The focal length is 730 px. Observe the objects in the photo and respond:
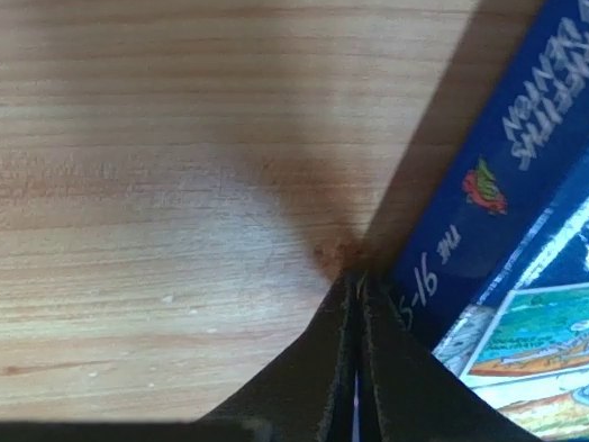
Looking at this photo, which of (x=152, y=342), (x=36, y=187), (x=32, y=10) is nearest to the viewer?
(x=32, y=10)

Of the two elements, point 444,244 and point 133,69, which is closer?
point 133,69

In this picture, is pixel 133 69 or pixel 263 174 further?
pixel 263 174

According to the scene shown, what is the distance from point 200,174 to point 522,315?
0.191 ft

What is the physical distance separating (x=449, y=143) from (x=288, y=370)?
48mm

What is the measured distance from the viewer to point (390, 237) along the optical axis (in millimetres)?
139

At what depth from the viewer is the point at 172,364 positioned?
166 mm

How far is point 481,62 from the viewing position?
0.104 meters

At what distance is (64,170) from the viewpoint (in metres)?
0.108

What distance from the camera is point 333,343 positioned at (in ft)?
0.340

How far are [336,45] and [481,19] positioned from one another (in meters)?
0.020

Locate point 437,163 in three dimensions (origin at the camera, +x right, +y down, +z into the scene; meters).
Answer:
(0.025, -0.010, 0.123)

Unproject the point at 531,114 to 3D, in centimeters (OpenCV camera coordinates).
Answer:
(3.3, -1.5, 10.0)

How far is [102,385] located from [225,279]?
0.047 metres

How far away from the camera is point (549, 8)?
95 mm

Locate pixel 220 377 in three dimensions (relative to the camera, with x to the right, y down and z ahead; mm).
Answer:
(-17, 37, 177)

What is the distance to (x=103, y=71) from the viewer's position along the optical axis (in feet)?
0.310

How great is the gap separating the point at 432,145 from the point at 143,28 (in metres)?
0.051

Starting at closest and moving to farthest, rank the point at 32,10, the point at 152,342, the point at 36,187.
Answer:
the point at 32,10 → the point at 36,187 → the point at 152,342

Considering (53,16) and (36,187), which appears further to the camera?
(36,187)

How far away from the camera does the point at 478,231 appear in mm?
114

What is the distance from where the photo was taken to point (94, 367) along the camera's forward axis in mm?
160

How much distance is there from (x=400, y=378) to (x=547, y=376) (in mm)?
69
